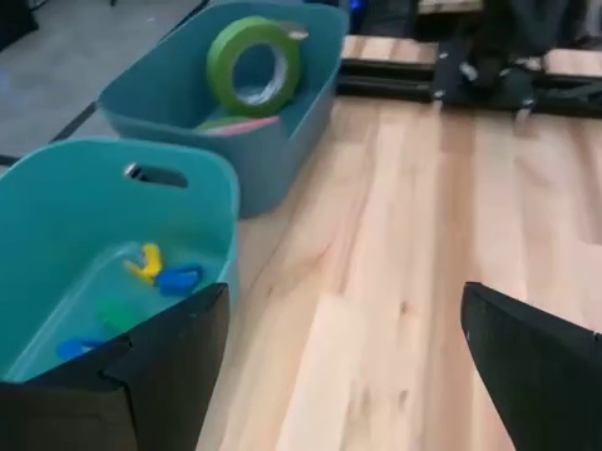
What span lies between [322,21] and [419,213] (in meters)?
0.264

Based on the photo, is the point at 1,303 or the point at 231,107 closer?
the point at 1,303

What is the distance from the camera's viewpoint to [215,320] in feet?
0.308

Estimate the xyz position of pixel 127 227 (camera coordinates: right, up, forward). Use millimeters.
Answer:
(-166, -2, 392)

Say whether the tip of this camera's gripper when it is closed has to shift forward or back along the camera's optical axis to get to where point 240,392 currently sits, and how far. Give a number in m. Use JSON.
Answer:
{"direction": "forward", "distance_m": 0.197}

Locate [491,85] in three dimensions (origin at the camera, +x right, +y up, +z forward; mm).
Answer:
(241, 177, 507)

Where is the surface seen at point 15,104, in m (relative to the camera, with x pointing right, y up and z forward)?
(-1.565, 0.664, 2.255)

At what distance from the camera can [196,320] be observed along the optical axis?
82 millimetres

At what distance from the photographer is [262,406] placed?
0.298m

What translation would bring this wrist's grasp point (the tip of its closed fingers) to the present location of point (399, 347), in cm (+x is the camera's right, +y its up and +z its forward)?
(6.6, -7.7, 21.1)

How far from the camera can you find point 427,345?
320 mm

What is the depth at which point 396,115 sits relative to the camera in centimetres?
53.2

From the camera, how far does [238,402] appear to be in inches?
11.87

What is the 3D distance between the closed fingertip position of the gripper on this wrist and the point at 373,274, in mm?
266

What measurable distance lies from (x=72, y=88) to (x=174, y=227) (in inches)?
94.61

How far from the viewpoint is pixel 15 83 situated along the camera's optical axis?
241.9cm

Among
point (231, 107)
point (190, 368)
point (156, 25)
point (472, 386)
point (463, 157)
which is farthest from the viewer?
point (156, 25)

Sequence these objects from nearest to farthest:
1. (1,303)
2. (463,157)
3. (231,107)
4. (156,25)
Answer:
(1,303) → (463,157) → (231,107) → (156,25)

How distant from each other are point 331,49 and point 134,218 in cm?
30.5

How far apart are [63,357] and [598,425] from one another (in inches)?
14.12

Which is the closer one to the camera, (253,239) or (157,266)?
(157,266)

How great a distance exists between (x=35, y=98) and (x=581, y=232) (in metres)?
2.686

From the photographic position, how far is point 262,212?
0.425 metres

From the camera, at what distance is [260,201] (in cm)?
40.9

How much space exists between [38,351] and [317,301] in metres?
0.235

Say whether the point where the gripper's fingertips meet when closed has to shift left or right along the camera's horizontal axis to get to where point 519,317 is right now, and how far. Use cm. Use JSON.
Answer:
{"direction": "right", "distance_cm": 3.2}

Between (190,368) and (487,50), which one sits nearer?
(190,368)
